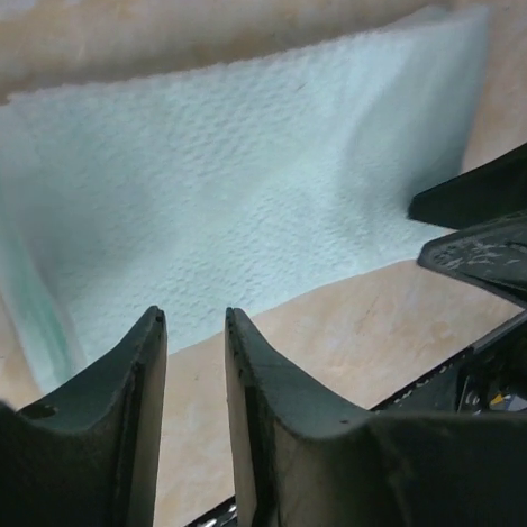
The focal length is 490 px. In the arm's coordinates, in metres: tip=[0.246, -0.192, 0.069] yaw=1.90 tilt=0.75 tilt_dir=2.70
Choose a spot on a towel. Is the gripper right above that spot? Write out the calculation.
Towel: at (201, 190)
Spot straight below the gripper: (130, 273)
Offset right in the image ≈ 0.027 m
Offset up in the image ≈ 0.030 m
Image right, in the arm's axes = (cos(yaw), sin(yaw)) = (cos(1.90), sin(1.90)) = (-0.323, 0.946)
Image up, in the arm's axes = (-sin(yaw), cos(yaw)) = (-0.946, -0.323)
Move = offset right × image right + offset up × image up = 0.027 × (-0.323, 0.946) + 0.030 × (-0.946, -0.323) = (-0.037, 0.016) m
Target = tip + move = (0.246, -0.192) + (-0.037, 0.016) = (0.209, -0.176) m
Length of the move = √((-0.037)² + 0.016²) = 0.040 m
Lined up (within 0.02 m)? 0.040 ≥ 0.02, so no
